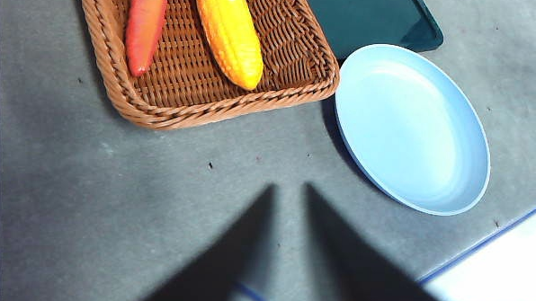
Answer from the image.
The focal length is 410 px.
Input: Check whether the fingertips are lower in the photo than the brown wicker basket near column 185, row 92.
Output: yes
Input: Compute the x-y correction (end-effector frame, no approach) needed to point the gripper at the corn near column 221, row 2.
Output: left 6.2 centimeters, then up 2.1 centimeters
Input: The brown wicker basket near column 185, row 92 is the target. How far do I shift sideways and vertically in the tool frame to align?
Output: left 9.2 centimeters, then down 5.1 centimeters
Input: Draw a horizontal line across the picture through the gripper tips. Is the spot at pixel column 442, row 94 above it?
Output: yes
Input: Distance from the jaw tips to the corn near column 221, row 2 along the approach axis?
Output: 26.2 centimeters
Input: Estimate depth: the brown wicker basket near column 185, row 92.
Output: 35.4 centimeters
